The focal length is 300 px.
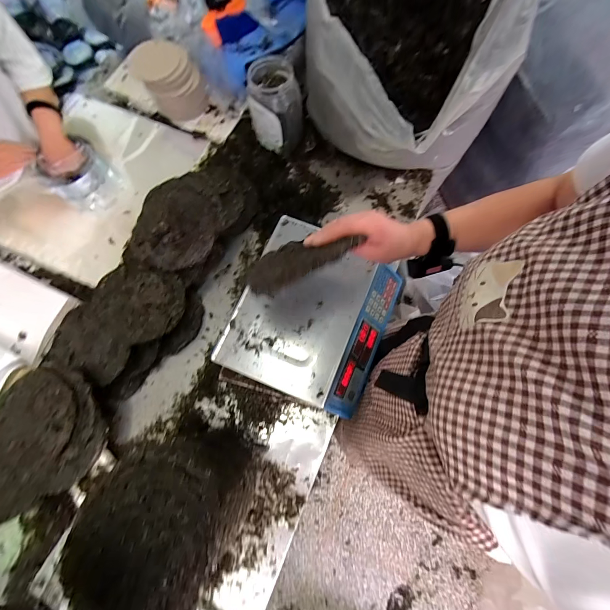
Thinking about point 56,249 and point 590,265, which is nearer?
point 590,265

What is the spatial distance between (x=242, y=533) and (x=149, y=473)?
1.137 ft

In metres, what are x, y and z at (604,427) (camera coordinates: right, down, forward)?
(0.159, 0.065, 0.159)

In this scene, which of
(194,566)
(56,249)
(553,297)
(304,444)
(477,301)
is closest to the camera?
(553,297)

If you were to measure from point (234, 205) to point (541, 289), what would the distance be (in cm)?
73.2

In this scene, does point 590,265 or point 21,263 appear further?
point 21,263

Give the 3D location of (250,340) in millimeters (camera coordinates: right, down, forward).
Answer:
(-105, 68, 573)

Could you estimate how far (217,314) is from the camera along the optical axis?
783 mm

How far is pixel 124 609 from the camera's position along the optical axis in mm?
376

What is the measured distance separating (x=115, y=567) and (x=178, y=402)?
357 millimetres

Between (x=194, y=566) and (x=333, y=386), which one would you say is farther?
(x=333, y=386)

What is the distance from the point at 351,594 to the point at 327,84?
1.703m

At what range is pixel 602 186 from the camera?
0.781 feet

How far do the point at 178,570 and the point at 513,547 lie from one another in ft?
1.274

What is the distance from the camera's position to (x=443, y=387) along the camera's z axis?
0.843 feet

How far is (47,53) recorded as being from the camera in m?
1.598

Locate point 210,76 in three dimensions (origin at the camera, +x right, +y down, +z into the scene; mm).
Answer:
(-289, -697, 914)

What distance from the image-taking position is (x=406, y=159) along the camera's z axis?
843 mm

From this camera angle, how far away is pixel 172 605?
14.55 inches

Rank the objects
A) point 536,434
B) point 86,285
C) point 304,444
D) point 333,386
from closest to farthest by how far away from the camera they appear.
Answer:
point 536,434 < point 333,386 < point 304,444 < point 86,285

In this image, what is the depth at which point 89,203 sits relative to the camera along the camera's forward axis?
0.841 metres

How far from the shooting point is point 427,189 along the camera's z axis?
0.885 metres

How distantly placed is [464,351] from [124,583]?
503 mm
